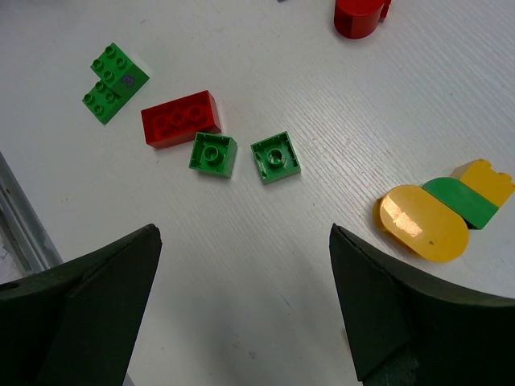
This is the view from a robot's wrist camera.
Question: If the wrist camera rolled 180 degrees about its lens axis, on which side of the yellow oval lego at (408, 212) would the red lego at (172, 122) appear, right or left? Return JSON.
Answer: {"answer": "right"}

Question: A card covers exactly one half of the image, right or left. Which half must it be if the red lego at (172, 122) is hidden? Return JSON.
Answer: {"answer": "left"}

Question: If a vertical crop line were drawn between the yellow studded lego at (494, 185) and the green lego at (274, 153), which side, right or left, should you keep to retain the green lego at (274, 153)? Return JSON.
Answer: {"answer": "left"}

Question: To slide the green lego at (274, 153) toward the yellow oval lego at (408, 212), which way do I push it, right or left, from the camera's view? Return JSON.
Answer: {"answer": "right"}

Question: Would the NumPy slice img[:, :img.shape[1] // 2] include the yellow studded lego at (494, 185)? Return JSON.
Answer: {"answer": "no"}

